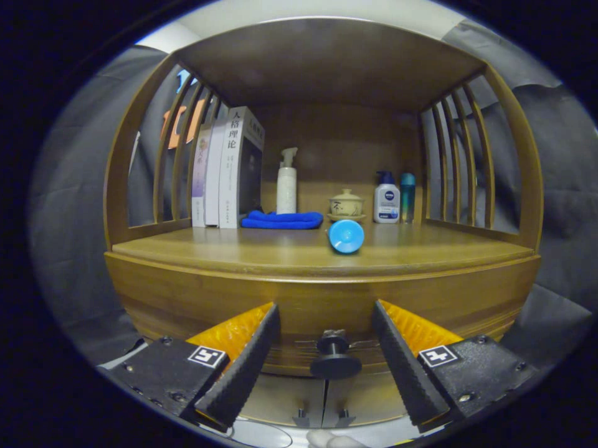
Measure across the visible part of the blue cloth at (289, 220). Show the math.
Physical size ≈ 14.6 cm
Opposite edges: (243, 219), (321, 221)
Size in the image = sqrt((321 - 243)^2 + (221 - 219)^2) = 78 px
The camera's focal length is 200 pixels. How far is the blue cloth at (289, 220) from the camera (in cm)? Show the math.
Distance = focal length * physical size / size in the image = 200 * 14.6 / 78 = 37.4 cm
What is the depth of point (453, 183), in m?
0.353
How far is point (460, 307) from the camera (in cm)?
14.9
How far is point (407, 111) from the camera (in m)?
0.458
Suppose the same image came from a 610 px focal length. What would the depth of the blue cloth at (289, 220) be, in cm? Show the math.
Distance = focal length * physical size / size in the image = 610 * 14.6 / 78 = 114.2 cm
